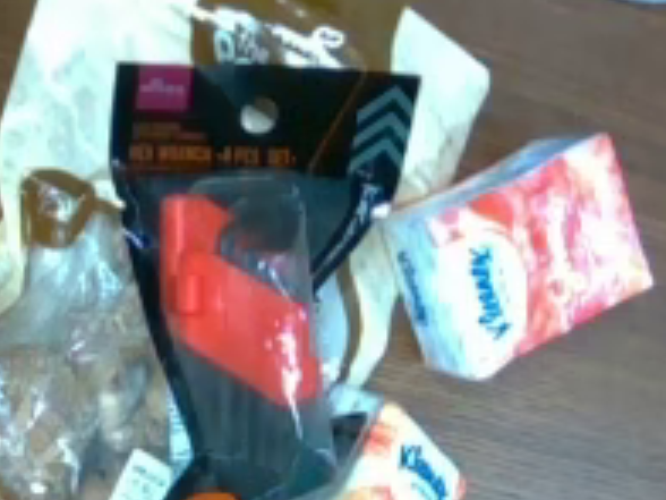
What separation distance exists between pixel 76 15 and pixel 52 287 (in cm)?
7.4

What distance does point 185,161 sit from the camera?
0.300 meters

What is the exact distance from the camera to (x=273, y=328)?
0.283 m

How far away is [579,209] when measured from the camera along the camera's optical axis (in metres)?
0.367

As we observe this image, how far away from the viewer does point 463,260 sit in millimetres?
344

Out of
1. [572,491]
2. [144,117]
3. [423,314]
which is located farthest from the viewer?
[572,491]

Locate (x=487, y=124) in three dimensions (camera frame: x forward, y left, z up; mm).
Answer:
(392, -47, 41)

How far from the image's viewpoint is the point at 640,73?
0.424 metres

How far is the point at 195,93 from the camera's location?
0.296 meters

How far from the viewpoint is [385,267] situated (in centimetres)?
36.6

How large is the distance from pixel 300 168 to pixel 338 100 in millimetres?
20

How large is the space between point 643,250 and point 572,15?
0.084 meters

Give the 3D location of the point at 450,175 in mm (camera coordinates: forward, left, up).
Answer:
(383, -35, 24)

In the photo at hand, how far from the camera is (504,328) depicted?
1.153 feet

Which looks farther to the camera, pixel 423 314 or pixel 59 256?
pixel 423 314

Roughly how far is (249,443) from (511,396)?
12.9cm

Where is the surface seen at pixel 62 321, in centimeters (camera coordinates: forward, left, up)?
(29.4, 7.3, -1.9)

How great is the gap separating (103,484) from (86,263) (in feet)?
0.202

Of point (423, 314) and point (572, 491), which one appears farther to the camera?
point (572, 491)

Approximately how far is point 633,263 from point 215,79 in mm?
155

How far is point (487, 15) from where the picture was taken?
396 mm

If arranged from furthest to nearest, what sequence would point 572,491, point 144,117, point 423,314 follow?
point 572,491
point 423,314
point 144,117
